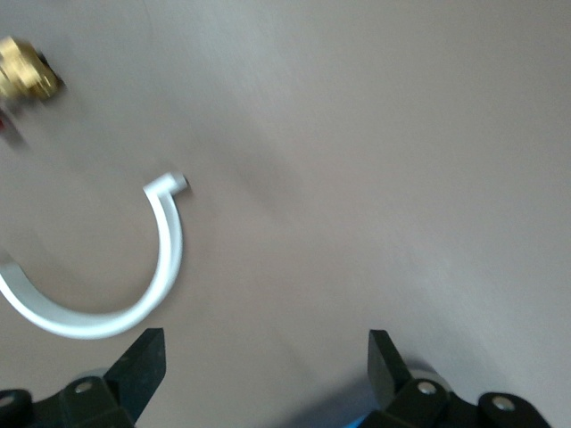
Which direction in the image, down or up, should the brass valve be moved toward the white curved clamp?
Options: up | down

down

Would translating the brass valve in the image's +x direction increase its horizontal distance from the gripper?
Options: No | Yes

No

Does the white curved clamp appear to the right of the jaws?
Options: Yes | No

No

